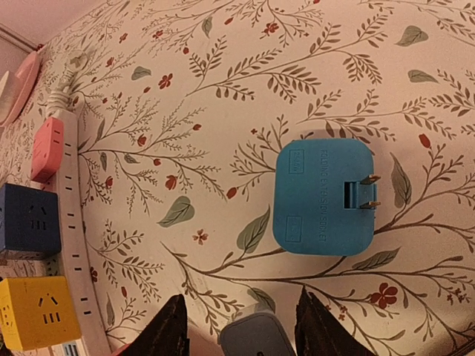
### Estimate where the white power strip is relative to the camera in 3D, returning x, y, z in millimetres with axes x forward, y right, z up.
(217, -180, -7)

